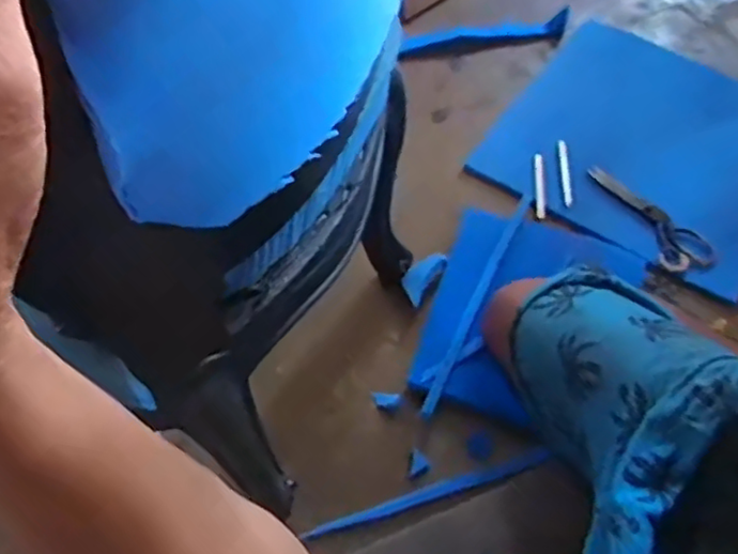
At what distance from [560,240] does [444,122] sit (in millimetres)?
294

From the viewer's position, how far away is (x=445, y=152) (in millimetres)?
1112

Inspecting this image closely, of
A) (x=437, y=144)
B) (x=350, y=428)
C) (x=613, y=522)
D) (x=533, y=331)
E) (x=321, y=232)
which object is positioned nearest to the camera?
(x=321, y=232)

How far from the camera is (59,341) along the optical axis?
34.6 centimetres

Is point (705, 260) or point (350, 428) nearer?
point (350, 428)

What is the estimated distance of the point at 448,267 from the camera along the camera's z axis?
0.951m

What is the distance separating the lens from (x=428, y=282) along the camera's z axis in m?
0.933

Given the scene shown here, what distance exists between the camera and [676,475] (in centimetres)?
60.3

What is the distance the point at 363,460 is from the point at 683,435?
390 mm

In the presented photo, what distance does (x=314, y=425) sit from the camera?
86.5 centimetres

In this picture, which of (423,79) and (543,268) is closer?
(543,268)

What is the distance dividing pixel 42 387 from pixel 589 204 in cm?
93.1

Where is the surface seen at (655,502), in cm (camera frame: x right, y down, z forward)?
(24.9, 19.6, 59.9)

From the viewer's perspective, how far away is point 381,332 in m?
0.924

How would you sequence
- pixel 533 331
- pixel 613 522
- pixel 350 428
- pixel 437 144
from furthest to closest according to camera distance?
1. pixel 437 144
2. pixel 350 428
3. pixel 533 331
4. pixel 613 522

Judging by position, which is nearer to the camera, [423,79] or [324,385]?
[324,385]

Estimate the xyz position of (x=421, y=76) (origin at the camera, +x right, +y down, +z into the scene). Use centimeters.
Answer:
(8.8, -33.3, 114.4)

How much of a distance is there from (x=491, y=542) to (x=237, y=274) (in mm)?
412

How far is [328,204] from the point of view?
51.0 centimetres

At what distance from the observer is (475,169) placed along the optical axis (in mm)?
1073

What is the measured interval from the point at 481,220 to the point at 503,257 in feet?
0.214

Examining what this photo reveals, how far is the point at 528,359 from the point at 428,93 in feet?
1.819

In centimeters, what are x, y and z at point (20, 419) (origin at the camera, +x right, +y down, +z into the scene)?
(-9.3, 3.8, 18.3)
